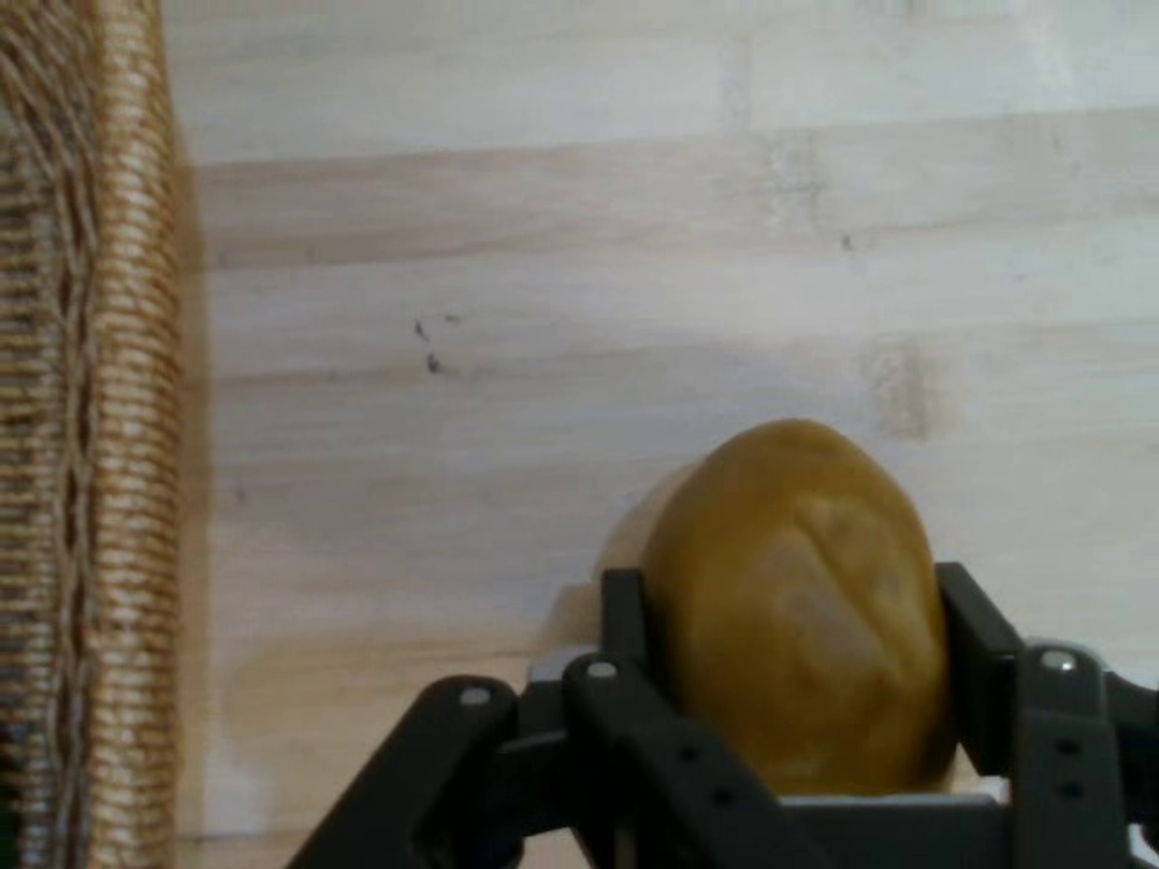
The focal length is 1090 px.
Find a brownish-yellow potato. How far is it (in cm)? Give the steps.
Location: (794, 601)
Edge pixels: (661, 642), (935, 589)
Size in the image = sqrt((935 - 661)^2 + (642 - 589)^2) = 279 px
True size: about 4.2 cm
Depth = focal length * true size / size in the image = 1090 * 4.2 / 279 = 16.4 cm
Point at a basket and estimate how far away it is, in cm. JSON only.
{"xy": [118, 723], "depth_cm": 15.2}
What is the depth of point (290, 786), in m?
0.221
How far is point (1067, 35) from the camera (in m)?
0.249
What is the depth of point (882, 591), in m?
0.159
